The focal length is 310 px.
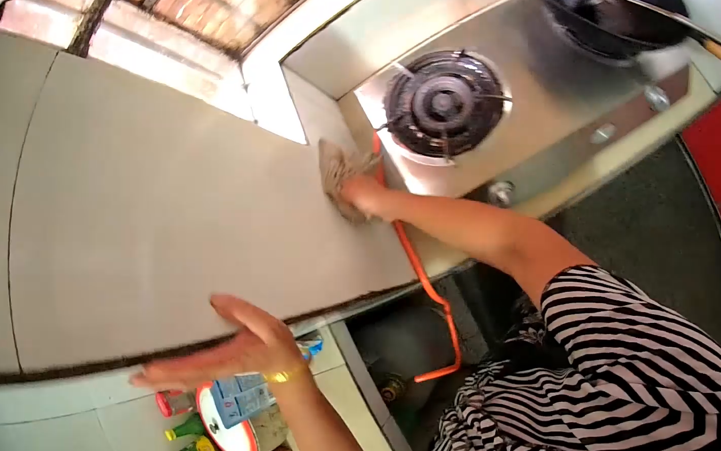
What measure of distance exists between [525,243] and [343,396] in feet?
1.479

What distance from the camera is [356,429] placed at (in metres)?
0.516

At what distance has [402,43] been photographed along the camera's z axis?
701 mm

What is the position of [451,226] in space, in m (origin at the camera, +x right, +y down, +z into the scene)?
(0.107, 0.001, 0.357)

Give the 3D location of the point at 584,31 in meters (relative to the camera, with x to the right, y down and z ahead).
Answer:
(0.391, -0.360, 0.373)

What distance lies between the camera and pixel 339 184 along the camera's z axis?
495 millimetres

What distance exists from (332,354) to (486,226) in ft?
1.311

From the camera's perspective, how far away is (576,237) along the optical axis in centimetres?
102.0

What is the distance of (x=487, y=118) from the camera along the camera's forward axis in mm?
510

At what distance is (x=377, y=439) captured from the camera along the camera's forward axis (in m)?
0.502

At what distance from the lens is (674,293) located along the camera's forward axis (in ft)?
2.748

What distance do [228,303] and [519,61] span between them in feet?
2.598

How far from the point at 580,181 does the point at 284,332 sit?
2.116 ft

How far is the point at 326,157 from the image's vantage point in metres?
0.545

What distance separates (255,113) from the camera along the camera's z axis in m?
0.612

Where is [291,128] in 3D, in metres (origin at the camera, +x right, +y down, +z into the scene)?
(-0.143, -0.196, 0.604)
